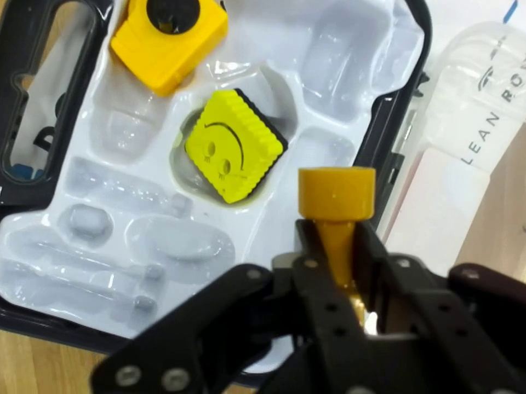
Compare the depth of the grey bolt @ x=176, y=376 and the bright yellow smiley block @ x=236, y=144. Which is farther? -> My answer is the bright yellow smiley block.
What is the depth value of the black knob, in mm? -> The black knob sits about 223mm away.
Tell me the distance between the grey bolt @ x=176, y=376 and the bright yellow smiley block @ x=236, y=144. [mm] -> ~157mm
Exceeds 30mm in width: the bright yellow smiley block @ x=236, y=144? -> yes
